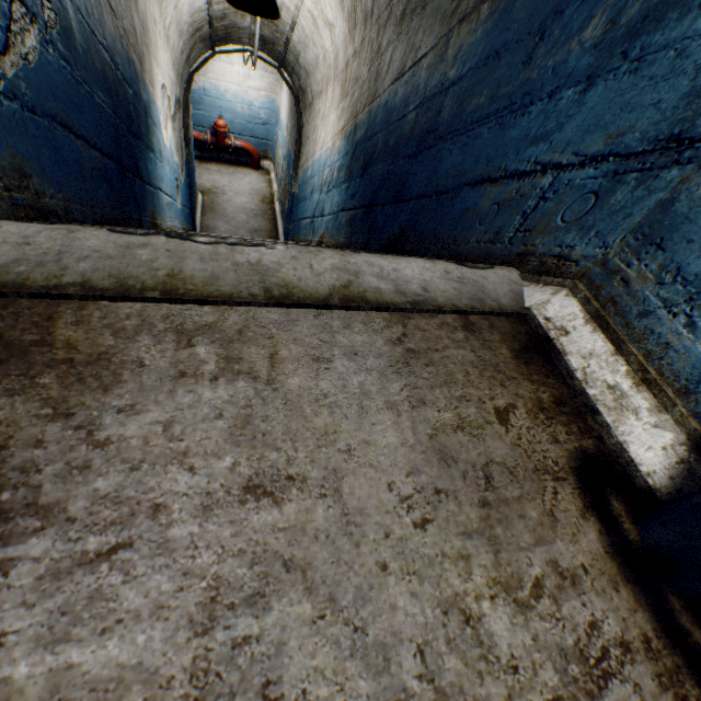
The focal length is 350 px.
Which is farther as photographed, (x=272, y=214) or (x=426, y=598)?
(x=272, y=214)

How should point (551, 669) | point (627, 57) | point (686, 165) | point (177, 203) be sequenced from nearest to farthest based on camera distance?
point (551, 669) → point (686, 165) → point (627, 57) → point (177, 203)

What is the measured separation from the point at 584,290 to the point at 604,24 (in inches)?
32.2

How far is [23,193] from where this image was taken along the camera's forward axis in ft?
3.59

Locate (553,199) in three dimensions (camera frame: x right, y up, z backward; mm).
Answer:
(726, 538, -1253)

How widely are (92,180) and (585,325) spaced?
216 centimetres

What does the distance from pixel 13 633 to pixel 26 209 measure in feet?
3.90

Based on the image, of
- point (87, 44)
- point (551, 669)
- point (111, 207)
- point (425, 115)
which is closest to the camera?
point (551, 669)

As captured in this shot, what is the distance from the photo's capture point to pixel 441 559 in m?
0.68

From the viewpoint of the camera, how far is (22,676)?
46cm

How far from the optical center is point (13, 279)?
783 mm

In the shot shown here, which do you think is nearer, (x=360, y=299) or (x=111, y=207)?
(x=360, y=299)

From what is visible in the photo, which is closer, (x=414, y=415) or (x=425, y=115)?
(x=414, y=415)

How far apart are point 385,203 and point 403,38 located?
39.9 inches

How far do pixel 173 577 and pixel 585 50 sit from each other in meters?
1.79

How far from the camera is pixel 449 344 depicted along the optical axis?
1062 millimetres

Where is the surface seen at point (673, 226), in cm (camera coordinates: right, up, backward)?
(84, 33, -92)

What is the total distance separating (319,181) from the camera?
4.48 m

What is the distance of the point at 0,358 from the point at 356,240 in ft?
9.15

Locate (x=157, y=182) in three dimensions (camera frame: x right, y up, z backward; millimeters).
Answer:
(-1740, 1513, -3154)

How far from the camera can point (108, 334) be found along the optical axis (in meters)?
0.79

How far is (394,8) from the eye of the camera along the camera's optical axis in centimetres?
242

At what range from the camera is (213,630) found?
1.74ft
